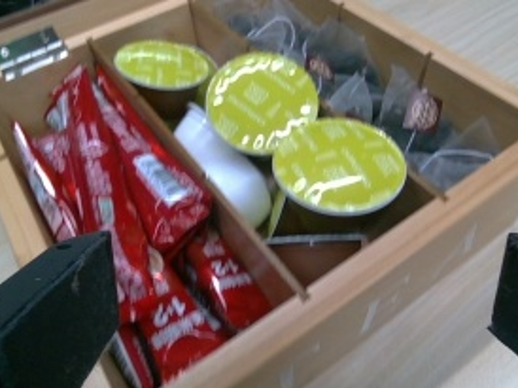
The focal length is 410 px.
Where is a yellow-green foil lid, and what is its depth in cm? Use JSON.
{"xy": [339, 165], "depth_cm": 16.6}
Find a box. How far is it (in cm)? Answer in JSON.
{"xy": [437, 226], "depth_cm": 15.6}
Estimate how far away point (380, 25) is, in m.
0.236
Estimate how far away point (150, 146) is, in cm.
20.2
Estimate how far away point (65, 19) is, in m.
0.248
